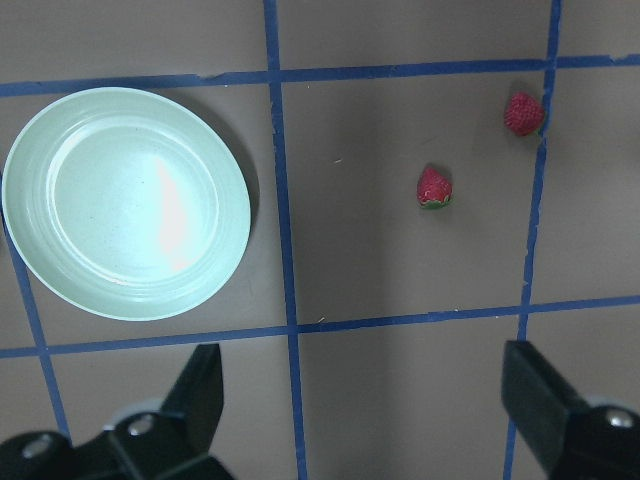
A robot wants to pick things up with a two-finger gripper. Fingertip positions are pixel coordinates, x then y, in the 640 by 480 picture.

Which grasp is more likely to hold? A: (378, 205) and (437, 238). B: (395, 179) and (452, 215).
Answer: B

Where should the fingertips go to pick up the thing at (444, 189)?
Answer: [[409, 176], [450, 202]]

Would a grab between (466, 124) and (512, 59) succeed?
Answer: No

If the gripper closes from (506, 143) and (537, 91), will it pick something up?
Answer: Yes

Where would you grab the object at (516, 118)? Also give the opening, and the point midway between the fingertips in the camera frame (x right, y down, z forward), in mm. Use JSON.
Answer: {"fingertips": [[507, 146], [523, 80]], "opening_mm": 56, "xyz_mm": [165, -110, 411]}

